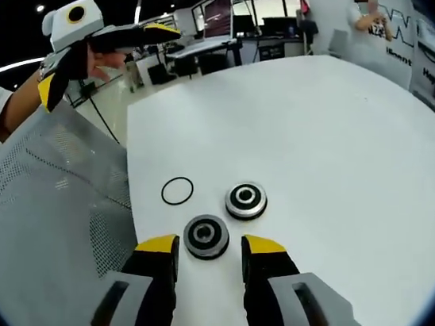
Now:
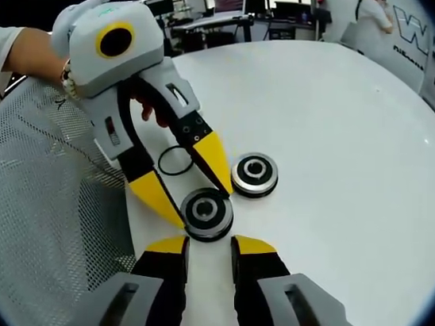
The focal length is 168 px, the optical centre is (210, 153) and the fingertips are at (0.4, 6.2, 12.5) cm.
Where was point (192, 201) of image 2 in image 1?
[193, 226]
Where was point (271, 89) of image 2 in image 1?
[260, 114]
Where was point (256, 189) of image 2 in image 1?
[248, 213]
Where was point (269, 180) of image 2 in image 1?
[259, 204]
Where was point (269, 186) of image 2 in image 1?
[259, 208]
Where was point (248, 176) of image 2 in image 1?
[240, 202]
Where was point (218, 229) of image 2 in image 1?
[217, 248]
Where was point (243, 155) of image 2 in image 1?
[235, 184]
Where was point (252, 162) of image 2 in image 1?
[243, 190]
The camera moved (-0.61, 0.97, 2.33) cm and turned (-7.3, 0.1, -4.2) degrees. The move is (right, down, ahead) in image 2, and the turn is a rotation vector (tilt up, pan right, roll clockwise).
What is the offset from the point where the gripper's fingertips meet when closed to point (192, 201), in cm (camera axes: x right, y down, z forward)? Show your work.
Match in image 1: (193, 226)
Lens distortion: small
With the camera's turn undone = (193, 226) rotated by (7.3, -0.1, 4.2) degrees = (189, 200)
Shift in x = 189 − 192 = -3 px, too small to triangulate
Depth ≈ 13.1 cm
Right of the camera = (x − centre x) × depth / focal length = (192 − 210) × 13.1 / 168 = -1.4 cm
Down from the camera = (y − centre y) × depth / focal length = (201 − 153) × 13.1 / 168 = 3.7 cm
Offset = (right, down, depth) − fingertips = (-1.4, 3.7, 13.1) − (0.4, 6.2, 12.5) = (-1.8, -2.5, 0.6) cm
Would closing now pinch that exact spot? no
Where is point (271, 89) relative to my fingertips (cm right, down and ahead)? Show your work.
Match in image 1: (260, 114)
Lens distortion: too large to triangulate
Depth ≈ 26.3 cm
Right of the camera ≈ 10.4 cm
Down from the camera ≈ -11.3 cm
Offset = (right, down, depth) − fingertips = (10.4, -11.3, 26.3) − (0.4, 6.2, 12.5) = (10.0, -17.5, 13.8) cm
Would closing now pinch that exact spot? no
